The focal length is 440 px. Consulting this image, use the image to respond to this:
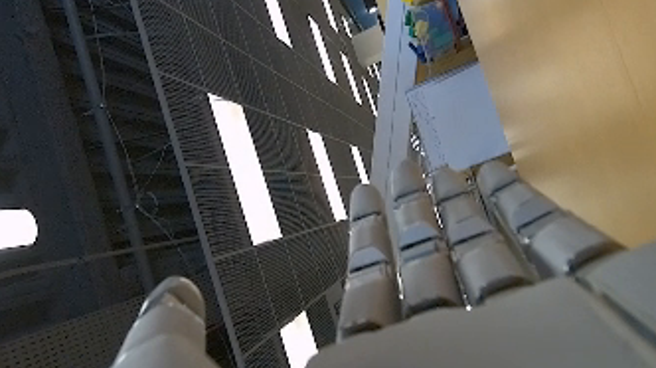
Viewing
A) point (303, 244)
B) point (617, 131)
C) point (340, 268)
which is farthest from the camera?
point (340, 268)

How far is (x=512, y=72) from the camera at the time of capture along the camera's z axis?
31.99 inches

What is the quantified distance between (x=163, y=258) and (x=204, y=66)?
1.603m

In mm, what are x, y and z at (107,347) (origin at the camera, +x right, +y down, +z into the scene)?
(-1125, 762, 2160)

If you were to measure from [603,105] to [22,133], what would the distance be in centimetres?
339.8

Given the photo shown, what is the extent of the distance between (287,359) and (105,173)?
1890mm

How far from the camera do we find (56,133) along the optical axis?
2866 millimetres

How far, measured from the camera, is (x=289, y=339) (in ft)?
11.595

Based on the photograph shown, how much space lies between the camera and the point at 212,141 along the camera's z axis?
3.467 meters

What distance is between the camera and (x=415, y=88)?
205.19 inches

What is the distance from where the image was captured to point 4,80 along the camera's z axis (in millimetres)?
2973

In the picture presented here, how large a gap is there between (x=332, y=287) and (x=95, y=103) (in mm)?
2848

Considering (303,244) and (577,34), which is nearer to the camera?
(577,34)

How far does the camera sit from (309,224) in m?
4.795

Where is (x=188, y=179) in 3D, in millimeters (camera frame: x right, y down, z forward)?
(-981, -30, 3019)

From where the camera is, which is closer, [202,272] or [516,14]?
[516,14]

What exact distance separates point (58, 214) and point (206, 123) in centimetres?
123.0

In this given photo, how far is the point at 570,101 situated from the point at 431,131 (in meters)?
4.823

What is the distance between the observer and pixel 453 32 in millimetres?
4831

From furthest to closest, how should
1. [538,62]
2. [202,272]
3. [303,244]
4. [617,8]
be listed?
[303,244] → [202,272] → [538,62] → [617,8]

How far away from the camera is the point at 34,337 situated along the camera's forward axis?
1.833m

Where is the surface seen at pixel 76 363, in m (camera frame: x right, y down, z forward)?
(-1.176, 0.765, 1.968)

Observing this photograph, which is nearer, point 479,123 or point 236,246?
point 236,246
